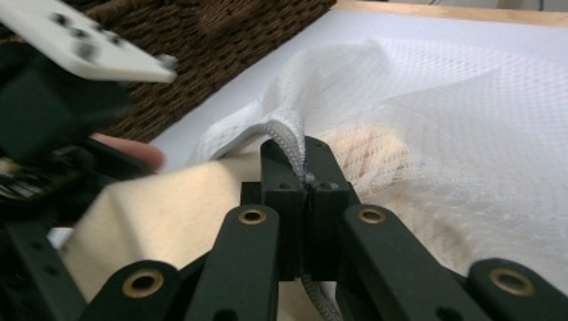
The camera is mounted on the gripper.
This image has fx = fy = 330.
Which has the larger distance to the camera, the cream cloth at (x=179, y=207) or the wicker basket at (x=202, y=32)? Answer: The wicker basket is farther.
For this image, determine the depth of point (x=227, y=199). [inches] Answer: Roughly 4.9 in.
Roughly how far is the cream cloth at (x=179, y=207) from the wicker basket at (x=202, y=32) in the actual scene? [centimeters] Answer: About 22.9 cm.
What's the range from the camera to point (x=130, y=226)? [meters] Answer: It's 0.114 m away.
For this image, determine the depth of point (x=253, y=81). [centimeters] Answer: Approximately 34.9 cm.
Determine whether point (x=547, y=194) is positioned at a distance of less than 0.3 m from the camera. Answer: Yes.
